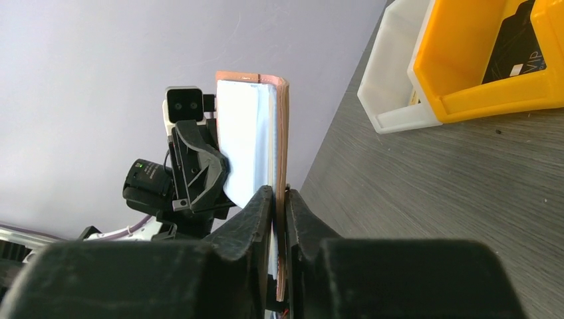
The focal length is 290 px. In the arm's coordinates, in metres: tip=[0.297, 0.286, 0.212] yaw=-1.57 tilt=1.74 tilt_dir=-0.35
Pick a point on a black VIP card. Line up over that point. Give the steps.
Black VIP card: at (515, 59)
Going straight down, the gripper lands at: (542, 302)
Gap right in the picture ≈ 0.136 m, after correcting for the viewing angle (in raw pixels, the point is left of the landing spot)
Gap up in the picture ≈ 0.153 m
Picture right, in the arm's axes = (cos(yaw), sin(yaw)) = (cos(-1.57), sin(-1.57)) = (0.001, -1.000)
Picture up, in the arm's axes = (-sin(yaw), cos(yaw)) = (1.000, 0.001)
Move = gap right × picture right + gap up × picture up = 0.136 × (0.001, -1.000) + 0.153 × (1.000, 0.001) = (0.153, -0.136) m
Goal = tip + move = (0.297, 0.286) + (0.153, -0.136) = (0.450, 0.150) m
Length of the move = √(0.153² + (-0.136)²) = 0.205 m
Lined up before the move (within 0.02 m)? 0.205 ≥ 0.02, so no
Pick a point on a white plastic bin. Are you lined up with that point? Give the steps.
White plastic bin: at (386, 86)
Going straight down, the gripper lands at: (542, 302)
Gap right in the picture ≈ 0.054 m, after correcting for the viewing angle (in raw pixels, the point is left of the landing spot)
Gap up in the picture ≈ 0.282 m
Picture right, in the arm's axes = (cos(yaw), sin(yaw)) = (cos(-1.57), sin(-1.57)) = (0.001, -1.000)
Picture up, in the arm's axes = (-sin(yaw), cos(yaw)) = (1.000, 0.001)
Move = gap right × picture right + gap up × picture up = 0.054 × (0.001, -1.000) + 0.282 × (1.000, 0.001) = (0.282, -0.054) m
Goal = tip + move = (0.297, 0.286) + (0.282, -0.054) = (0.579, 0.232) m
Length of the move = √(0.282² + (-0.054)²) = 0.287 m
Lined up (within 0.02 m)? 0.287 ≥ 0.02, so no
